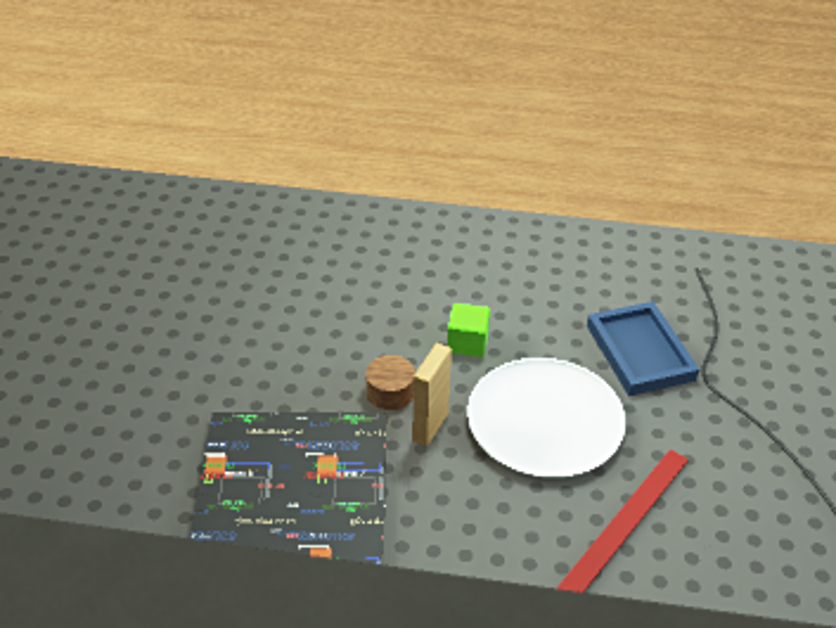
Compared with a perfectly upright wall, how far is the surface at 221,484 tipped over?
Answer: roughly 90°
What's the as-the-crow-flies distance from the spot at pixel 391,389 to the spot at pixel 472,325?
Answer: roughly 99 mm
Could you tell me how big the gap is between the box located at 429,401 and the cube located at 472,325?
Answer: roughly 67 mm
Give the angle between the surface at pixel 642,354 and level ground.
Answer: roughly 1°
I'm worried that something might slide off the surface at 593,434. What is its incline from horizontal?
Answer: roughly 1°
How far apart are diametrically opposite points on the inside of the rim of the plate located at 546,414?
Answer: roughly 129 mm
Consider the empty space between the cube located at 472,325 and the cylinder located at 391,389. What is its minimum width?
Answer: roughly 48 mm
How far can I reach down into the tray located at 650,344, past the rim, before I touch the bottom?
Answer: roughly 8 mm
